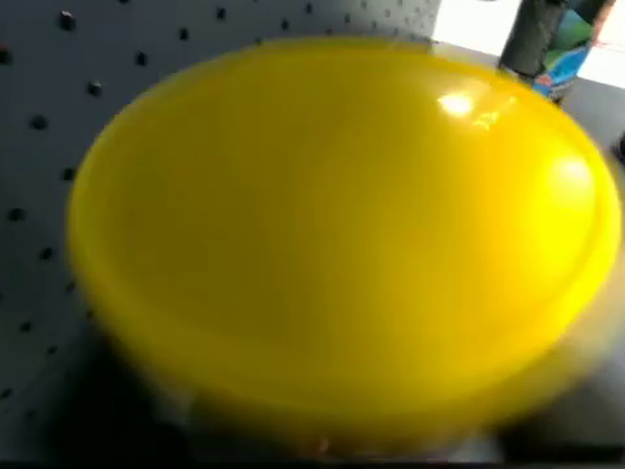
### Estimate, in the real 3D scene, the distance from the point at (77, 50) to the point at (169, 35).
2 inches

### Checking: how far is the point at (82, 97) from the point at (41, 302)?
4 inches

### Quick one: depth of the point at (41, 302)?
8 inches

### Could you estimate how far the point at (4, 265) is from the camera?
7 inches

